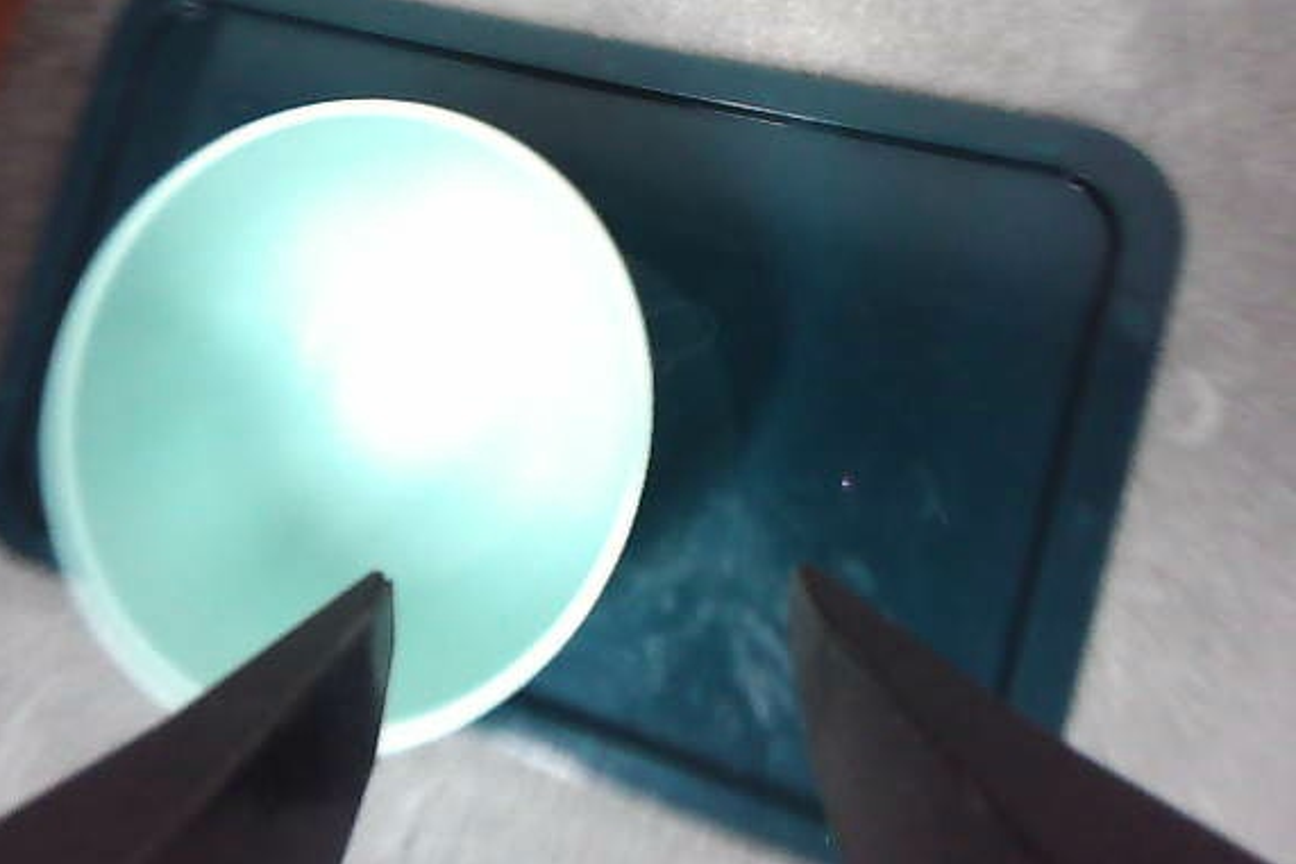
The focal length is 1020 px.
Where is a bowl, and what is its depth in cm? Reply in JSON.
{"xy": [346, 407], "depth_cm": 24.7}
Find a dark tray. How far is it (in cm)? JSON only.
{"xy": [911, 386], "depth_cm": 22.0}
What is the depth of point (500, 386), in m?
0.241
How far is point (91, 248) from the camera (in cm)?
27.3
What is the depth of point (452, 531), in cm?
23.8
